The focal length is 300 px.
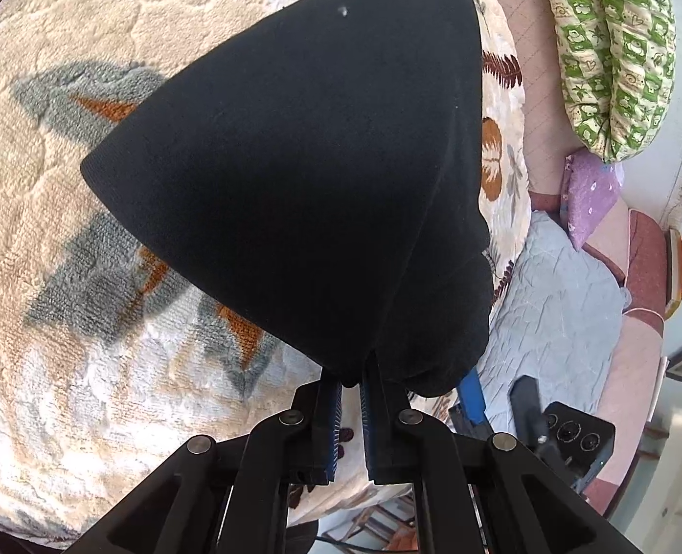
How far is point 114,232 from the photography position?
0.073 m

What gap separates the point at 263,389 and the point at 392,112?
13.4 cm

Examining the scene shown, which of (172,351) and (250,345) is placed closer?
(172,351)

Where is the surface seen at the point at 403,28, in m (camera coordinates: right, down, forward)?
(0.022, -0.092, 0.081)

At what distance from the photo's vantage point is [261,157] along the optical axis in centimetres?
7.9

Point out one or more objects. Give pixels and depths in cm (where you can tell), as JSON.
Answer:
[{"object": "black pants", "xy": [306, 182], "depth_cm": 8.9}, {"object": "leaf-print blanket", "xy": [42, 250]}]

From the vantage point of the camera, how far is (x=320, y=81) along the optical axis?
0.078 meters

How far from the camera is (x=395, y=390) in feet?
0.305

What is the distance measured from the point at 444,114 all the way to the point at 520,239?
1.960ft

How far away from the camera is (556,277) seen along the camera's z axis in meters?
0.542

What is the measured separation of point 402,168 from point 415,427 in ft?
0.280

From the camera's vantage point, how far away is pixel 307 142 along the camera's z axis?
8.4cm

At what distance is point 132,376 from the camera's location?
85 mm

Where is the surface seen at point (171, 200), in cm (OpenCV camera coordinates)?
(-4.6, -2.1, 7.0)

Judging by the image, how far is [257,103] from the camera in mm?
72

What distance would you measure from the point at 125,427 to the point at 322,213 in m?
0.110

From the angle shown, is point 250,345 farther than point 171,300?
Yes

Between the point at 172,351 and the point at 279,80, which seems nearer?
the point at 279,80
